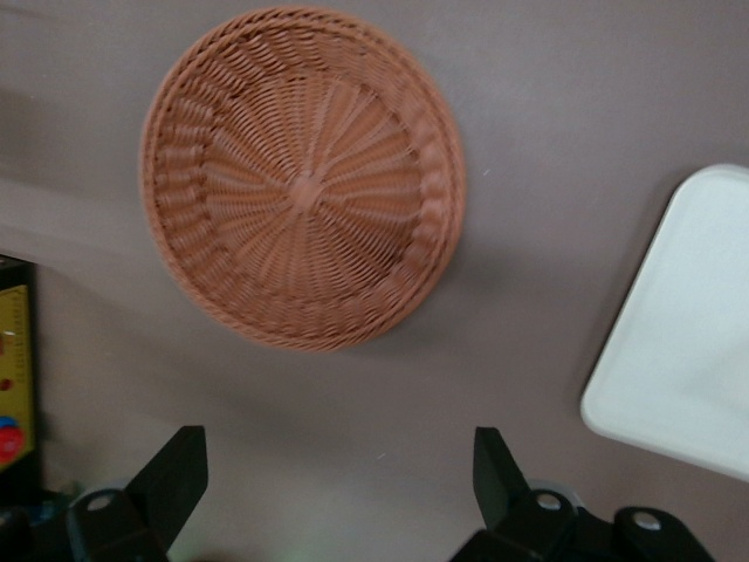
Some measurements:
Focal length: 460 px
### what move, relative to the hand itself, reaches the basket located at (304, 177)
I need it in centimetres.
left 5.7 / up 11.1 / forward 29.8

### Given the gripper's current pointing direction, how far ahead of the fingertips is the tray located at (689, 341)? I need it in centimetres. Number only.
25.2

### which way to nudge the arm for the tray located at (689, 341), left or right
right

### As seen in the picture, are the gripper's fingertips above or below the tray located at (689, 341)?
below

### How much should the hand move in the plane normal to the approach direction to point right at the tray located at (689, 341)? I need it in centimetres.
right 30.5 / down 4.1

